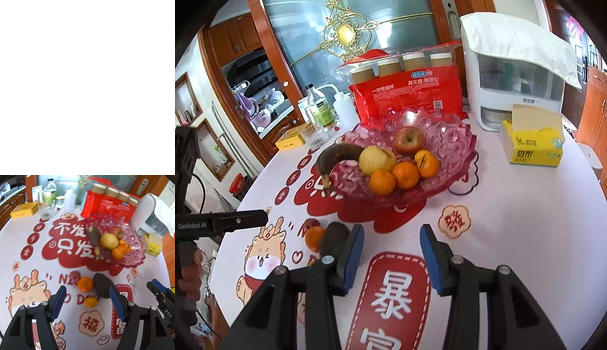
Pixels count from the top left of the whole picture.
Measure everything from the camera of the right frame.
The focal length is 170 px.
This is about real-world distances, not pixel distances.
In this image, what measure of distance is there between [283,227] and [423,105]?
446 millimetres

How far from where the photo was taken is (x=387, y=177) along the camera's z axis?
0.812 ft

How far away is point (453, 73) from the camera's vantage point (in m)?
0.311

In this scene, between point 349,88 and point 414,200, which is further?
point 349,88

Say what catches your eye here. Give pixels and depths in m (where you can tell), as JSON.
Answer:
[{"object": "pink glass fruit bowl", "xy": [453, 151]}, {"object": "white dispenser", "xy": [512, 81], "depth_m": 0.223}, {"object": "dark banana", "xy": [336, 155], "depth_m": 0.278}, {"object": "red apple", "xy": [409, 140], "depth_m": 0.308}, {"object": "yellow pear", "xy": [376, 160], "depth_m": 0.266}, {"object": "yellow tissue box", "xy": [531, 145], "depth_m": 0.218}]

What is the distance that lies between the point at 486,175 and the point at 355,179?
0.240m

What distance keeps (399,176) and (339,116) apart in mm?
378

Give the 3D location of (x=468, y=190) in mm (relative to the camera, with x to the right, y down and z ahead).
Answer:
(130, 9, 260)

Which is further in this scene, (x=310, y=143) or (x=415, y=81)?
(x=310, y=143)

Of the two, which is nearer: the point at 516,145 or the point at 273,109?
the point at 516,145

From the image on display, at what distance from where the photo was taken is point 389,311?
0.170 meters

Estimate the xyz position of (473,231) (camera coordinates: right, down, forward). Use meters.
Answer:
(0.119, 0.068, 0.213)

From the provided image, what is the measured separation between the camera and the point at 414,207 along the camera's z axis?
0.879 feet

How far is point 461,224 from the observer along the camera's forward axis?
22.6 cm

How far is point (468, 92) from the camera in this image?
1.177 ft

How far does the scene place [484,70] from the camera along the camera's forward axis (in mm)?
232

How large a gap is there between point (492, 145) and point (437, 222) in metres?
0.224

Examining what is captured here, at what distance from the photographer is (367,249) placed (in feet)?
0.786
